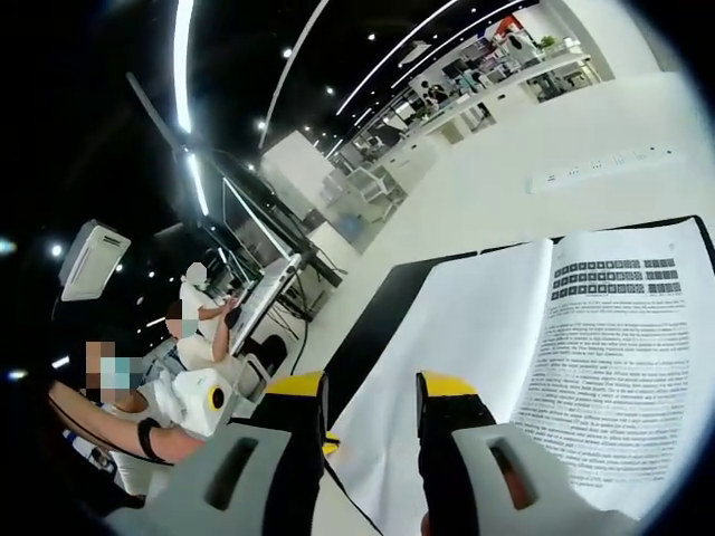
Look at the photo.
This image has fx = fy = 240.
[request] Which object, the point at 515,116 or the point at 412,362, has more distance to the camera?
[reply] point at 515,116
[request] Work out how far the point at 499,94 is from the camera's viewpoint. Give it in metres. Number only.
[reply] 1.32
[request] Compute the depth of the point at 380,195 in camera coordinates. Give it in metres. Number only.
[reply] 3.17
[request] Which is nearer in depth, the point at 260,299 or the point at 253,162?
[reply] point at 260,299
